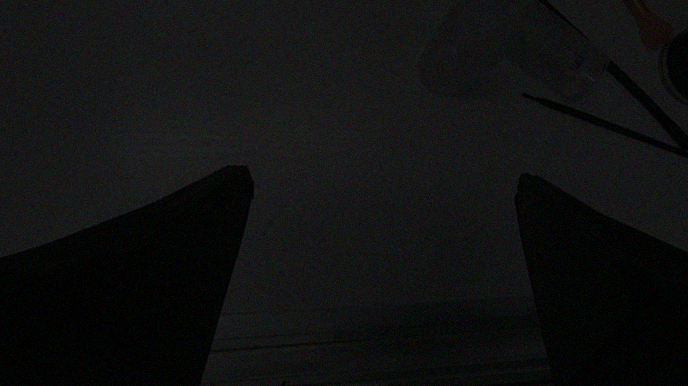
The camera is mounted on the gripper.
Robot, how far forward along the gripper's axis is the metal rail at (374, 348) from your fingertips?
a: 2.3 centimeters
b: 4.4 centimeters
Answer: a: 2.3 centimeters
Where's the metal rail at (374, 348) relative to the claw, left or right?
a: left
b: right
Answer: a: left
